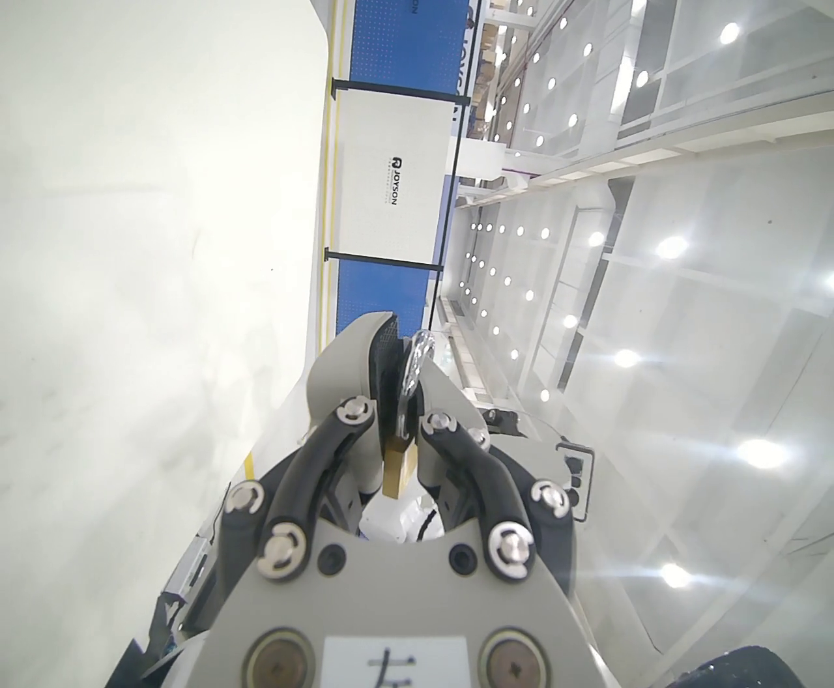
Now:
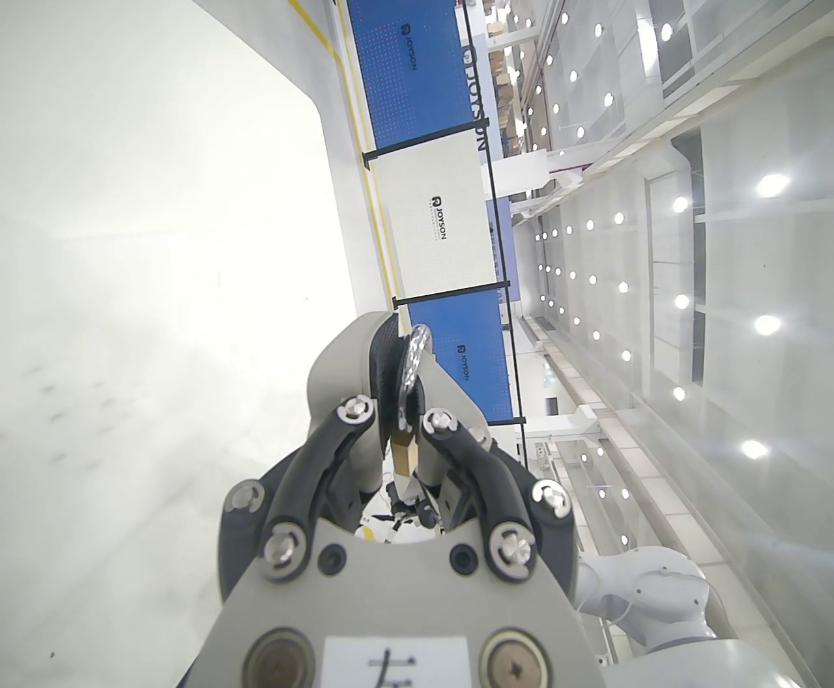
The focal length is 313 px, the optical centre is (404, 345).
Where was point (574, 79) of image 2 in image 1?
[551, 86]
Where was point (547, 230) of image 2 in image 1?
[483, 222]
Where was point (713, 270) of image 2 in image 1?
[601, 303]
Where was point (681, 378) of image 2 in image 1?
[549, 383]
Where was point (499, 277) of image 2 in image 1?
[435, 260]
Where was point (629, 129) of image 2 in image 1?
[579, 156]
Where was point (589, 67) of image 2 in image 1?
[567, 81]
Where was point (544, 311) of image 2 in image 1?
[459, 297]
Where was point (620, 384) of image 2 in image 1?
[503, 376]
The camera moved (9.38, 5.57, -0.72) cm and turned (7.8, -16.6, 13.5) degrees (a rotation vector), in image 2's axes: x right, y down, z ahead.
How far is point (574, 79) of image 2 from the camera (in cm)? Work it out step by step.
Match in image 1: (551, 86)
Lens distortion: too large to triangulate
Depth by eye ≈ 506.6 cm
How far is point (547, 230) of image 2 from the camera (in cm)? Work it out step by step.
Match in image 1: (483, 222)
Lens distortion: small
With the camera's turn undone = (483, 222) rotated by (-7.8, 16.6, -13.5) degrees = (553, 232)
Disparity in x = 553 - 547 = 6 px, too small to triangulate
Depth by eye ≈ 688.0 cm
